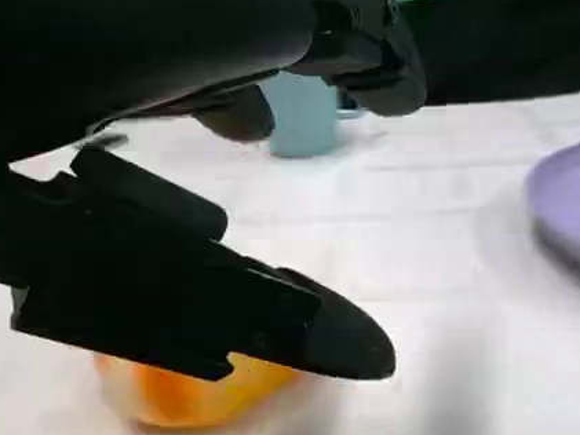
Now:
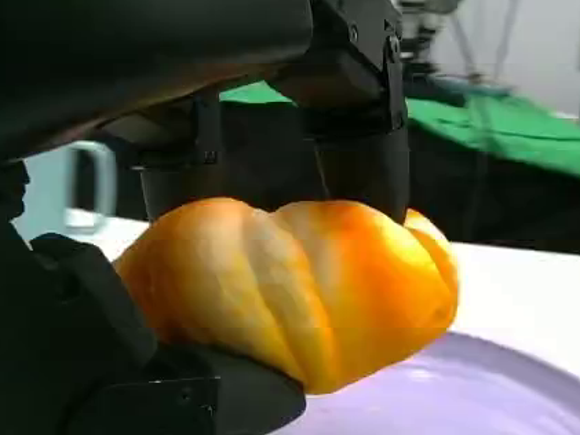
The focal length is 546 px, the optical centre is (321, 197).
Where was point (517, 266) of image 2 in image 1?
out of view
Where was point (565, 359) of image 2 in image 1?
out of view
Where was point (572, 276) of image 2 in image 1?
out of view
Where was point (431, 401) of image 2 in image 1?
out of view
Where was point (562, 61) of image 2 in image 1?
out of view
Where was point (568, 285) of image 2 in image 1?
out of view
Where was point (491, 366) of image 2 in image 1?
out of view
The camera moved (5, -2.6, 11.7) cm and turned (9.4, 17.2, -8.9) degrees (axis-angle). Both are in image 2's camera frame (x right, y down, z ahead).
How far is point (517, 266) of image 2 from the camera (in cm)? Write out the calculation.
In image 1: out of view, so can't triangulate
Estimated depth ~ 54.9 cm
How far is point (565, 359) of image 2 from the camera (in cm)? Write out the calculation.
In image 1: out of view, so can't triangulate
Estimated depth ~ 37.3 cm
